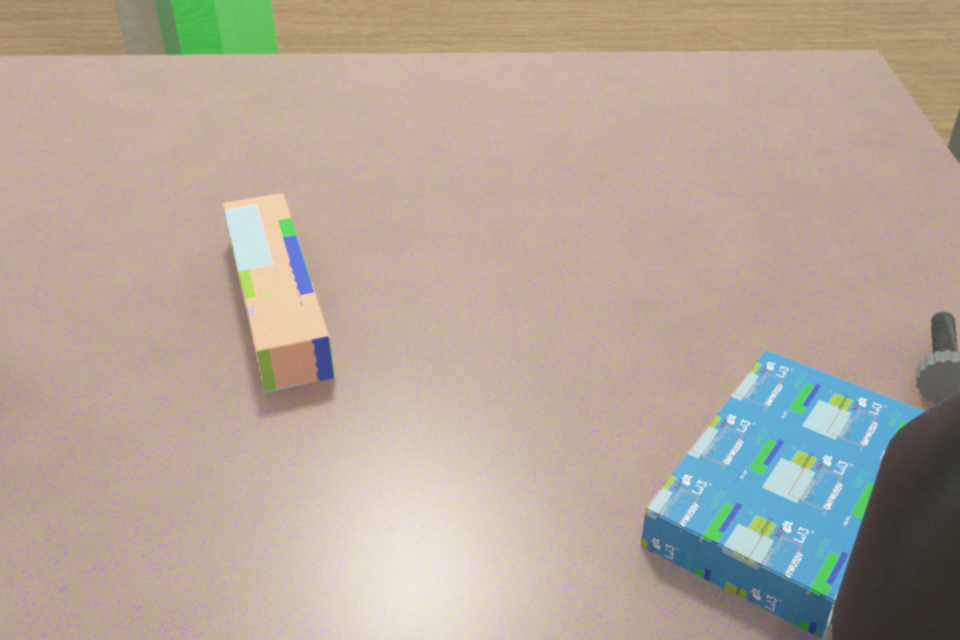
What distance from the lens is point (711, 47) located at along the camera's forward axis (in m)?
2.763

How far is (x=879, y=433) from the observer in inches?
24.19

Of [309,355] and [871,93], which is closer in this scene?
[309,355]

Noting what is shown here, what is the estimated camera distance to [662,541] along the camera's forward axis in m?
0.576

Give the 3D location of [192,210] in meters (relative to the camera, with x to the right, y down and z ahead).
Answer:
(-0.248, -0.094, 0.882)

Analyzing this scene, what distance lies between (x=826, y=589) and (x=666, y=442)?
154mm

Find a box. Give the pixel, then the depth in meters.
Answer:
(278, 294), 0.721 meters

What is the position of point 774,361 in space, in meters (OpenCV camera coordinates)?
(0.192, 0.027, 0.667)

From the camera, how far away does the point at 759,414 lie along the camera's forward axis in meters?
0.628

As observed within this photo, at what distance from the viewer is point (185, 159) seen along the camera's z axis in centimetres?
95.1

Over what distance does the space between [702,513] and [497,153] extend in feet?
1.572

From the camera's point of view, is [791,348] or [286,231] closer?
[791,348]

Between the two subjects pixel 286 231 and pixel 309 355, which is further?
pixel 286 231

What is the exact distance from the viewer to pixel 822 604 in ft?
1.729

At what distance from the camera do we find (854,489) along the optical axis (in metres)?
0.580

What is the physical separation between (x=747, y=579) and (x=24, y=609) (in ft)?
1.295

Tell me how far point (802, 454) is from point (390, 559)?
24.8 centimetres

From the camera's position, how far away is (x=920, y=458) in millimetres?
305
